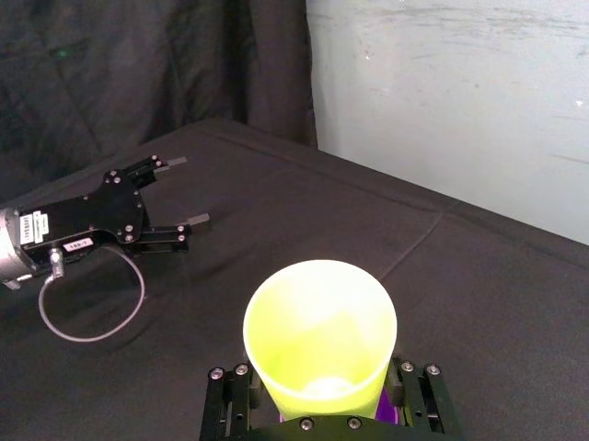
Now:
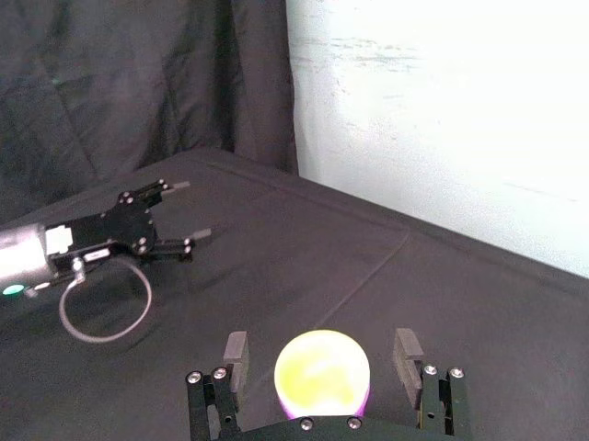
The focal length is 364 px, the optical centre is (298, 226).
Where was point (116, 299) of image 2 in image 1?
[112, 289]
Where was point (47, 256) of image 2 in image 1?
[19, 247]
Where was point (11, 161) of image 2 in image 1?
[7, 135]
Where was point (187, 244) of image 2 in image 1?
[181, 232]
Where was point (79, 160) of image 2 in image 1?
[80, 133]
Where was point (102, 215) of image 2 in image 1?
[85, 198]
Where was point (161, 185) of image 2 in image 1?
[154, 161]
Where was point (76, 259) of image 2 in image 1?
[54, 250]
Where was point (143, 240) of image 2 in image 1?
[129, 227]
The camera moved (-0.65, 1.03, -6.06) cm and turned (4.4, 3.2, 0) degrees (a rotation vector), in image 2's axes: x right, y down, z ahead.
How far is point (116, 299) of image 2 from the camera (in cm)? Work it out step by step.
Match in image 1: (112, 289)
Lens distortion: small
Without the rotation = (112, 289) rotated by (-4.4, -3.2, 0) degrees = (82, 321)
Parallax in x = 82 - 116 = -34 px
Pixels from centre = 82 - 298 = -216 px
Depth = (focal length * move right - pixels from centre * move ahead) / parallax = (364 * (-0.65) - (-216) * (-6.06)) / (-34) = (-236.6 - 1308.96) / (-34) = -1545.56 / (-34) = 45.5 cm
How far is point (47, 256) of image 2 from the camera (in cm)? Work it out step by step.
Match in image 1: (19, 247)
Lens distortion: small
Without the rotation = (19, 247) rotated by (-4.4, -3.2, 0) degrees = (-17, 277)
Parallax in x = -17 - 47 = -64 px
Pixels from centre = -17 - 298 = -315 px
Depth = (focal length * move right - pixels from centre * move ahead) / parallax = (364 * (-0.65) - (-315) * (-6.06)) / (-64) = (-236.6 - 1908.9) / (-64) = -2145.5 / (-64) = 33.5 cm
